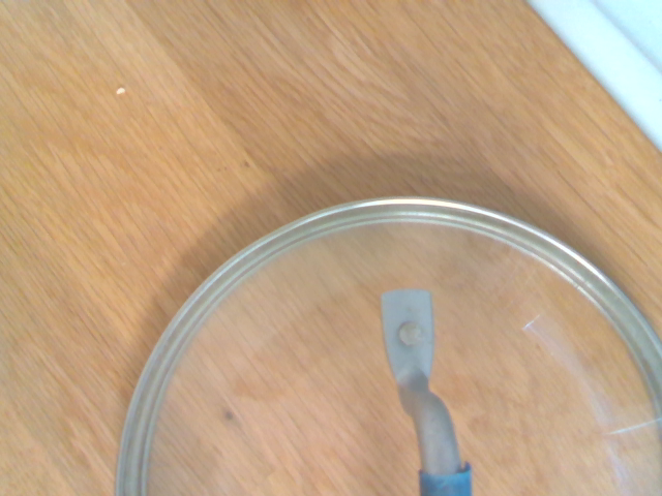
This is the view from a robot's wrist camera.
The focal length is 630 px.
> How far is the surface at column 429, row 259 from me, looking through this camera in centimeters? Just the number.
19.6
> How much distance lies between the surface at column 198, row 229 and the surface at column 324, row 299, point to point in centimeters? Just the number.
4.6
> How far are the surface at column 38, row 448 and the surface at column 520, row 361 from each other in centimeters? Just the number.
14.8
